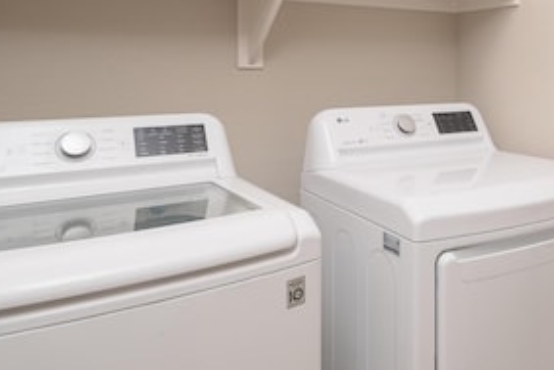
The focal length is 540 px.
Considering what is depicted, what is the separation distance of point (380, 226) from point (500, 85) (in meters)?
1.01

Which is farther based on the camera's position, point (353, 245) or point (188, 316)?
point (353, 245)

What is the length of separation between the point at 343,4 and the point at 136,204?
1.07m

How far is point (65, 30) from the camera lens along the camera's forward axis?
1.74 meters

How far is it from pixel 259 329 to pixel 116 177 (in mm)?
625

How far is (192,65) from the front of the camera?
73.4 inches

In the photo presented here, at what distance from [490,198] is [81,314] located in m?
0.84

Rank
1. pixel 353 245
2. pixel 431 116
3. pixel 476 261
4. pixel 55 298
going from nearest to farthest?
pixel 55 298
pixel 476 261
pixel 353 245
pixel 431 116

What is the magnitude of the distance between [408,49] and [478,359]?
1312mm

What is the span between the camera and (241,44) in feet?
6.13

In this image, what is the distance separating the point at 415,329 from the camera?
1.20 m

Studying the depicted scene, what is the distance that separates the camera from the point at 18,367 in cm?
98

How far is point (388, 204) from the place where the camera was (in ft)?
4.12

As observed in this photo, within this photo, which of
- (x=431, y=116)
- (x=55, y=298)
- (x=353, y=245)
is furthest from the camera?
(x=431, y=116)

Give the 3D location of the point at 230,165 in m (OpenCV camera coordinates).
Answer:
(-0.11, -0.06, 1.61)

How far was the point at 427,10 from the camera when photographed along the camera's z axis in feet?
6.87

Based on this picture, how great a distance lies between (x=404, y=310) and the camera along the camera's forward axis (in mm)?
1227

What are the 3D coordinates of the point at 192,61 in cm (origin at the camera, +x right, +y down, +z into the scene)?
(-26, -41, 186)

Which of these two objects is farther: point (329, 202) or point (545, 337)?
point (329, 202)

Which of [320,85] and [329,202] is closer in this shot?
[329,202]

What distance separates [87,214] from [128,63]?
632 millimetres

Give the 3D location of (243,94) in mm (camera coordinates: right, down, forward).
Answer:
(-98, -316, 1929)

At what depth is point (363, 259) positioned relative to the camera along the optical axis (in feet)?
4.56
